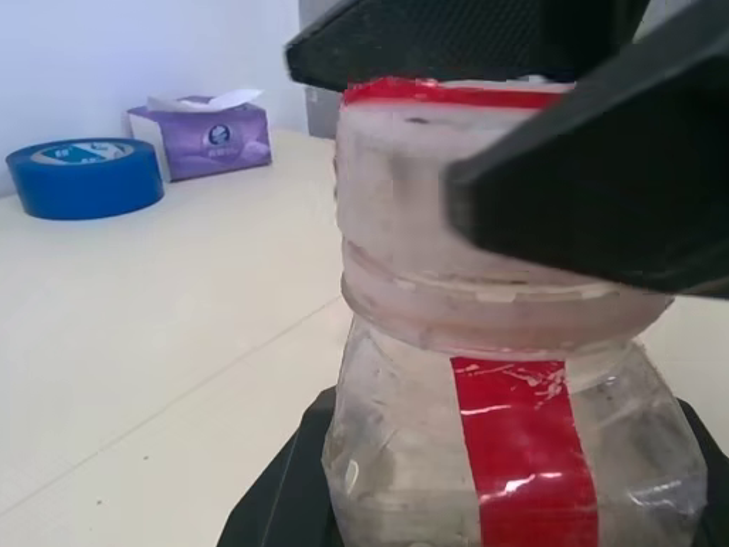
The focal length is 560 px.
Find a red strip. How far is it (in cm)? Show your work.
Pixel: (528, 462)
Opposite edges: (481, 522), (594, 509)
Apparent size = sqrt((594 - 481)**2 + (522 - 509)**2) = 114 px
Actual size ~ 1.1 cm
Depth = focal length * actual size / apparent size = 560 * 1.1 / 114 = 5.4 cm
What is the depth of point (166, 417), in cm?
26.8
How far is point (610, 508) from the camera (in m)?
0.056
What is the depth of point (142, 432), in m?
0.258
